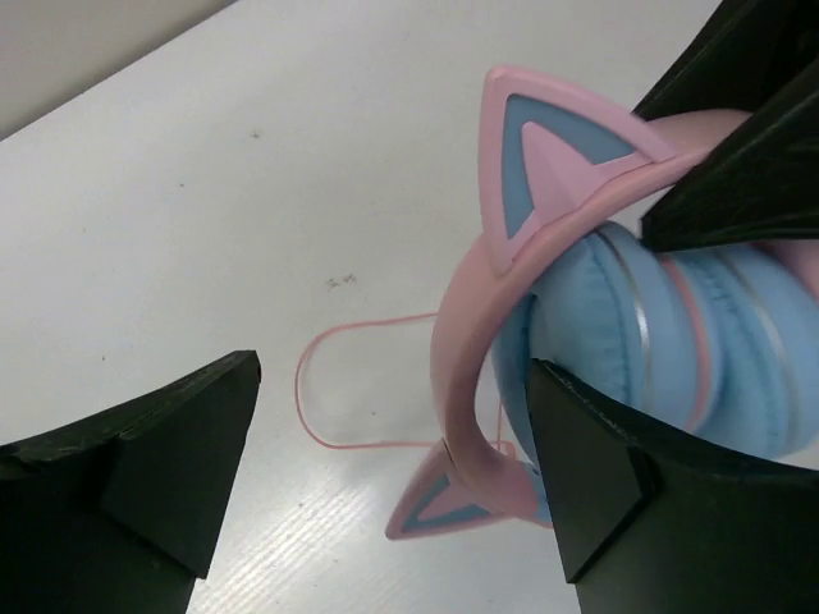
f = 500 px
If the headphones should be pushed toward the cat ear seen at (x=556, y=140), do the fingers go on its right or left side in the camera image?
(A) right
(B) left
Answer: (A) right
If the items were numbered upward starting from the bottom of the picture, which of the headphones or the cat ear gets the smaller number?
(A) the cat ear
(B) the headphones
Answer: (B) the headphones
If a wipe transition reveals the image starting from the left edge, is the gripper revealed after or before the cat ear?
(A) before
(B) after
Answer: (A) before
Where would you grab the headphones, its right or left side, to pull it in toward the middle of the image?
(A) left
(B) right
Answer: (A) left
